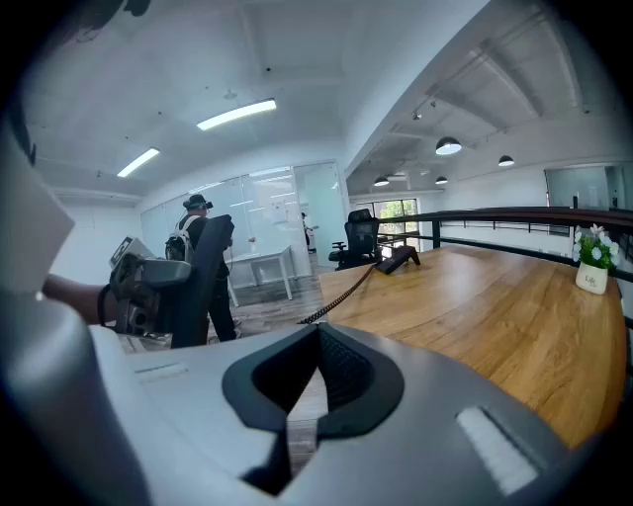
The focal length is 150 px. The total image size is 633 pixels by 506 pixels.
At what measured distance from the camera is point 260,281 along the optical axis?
9.803ft

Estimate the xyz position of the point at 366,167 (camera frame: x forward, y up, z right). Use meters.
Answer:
(4.601, 2.895, 1.607)

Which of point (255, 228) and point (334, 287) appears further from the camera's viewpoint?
point (255, 228)

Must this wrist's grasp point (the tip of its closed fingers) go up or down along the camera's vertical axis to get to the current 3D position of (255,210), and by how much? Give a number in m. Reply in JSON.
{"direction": "up", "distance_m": 0.864}

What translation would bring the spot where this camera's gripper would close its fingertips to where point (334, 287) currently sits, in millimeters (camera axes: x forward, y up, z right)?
(497, -91, 70)

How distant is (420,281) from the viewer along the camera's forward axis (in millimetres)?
490

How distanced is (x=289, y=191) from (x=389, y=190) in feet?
12.80

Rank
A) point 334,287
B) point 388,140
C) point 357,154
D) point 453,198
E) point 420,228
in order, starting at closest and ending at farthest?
point 334,287 → point 357,154 → point 388,140 → point 453,198 → point 420,228

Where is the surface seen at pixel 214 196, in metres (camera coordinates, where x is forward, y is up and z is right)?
(2.632, 1.163, -2.183)

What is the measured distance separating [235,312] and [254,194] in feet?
7.15

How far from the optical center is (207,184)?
2.57 metres

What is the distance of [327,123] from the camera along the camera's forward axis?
2.45 meters

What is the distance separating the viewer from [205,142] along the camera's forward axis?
2.33m

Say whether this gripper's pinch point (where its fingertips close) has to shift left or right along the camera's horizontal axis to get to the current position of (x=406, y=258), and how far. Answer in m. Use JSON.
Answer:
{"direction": "right", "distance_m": 0.400}

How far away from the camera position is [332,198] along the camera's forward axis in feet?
9.77

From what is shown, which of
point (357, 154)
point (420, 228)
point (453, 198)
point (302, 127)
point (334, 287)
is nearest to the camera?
point (334, 287)

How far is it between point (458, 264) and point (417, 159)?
5.51m

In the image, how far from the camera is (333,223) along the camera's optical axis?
3102 mm

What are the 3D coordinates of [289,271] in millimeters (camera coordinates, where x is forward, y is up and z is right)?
(3009, -394, -614)

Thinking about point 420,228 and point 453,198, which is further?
point 420,228

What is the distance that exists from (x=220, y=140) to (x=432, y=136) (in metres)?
5.23

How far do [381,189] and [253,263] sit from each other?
4760 mm

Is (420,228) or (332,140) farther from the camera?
(420,228)

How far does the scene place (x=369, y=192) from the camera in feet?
16.11

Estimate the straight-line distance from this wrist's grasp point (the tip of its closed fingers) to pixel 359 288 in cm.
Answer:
48.2

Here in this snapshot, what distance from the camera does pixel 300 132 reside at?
8.143ft

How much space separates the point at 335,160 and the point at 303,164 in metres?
0.65
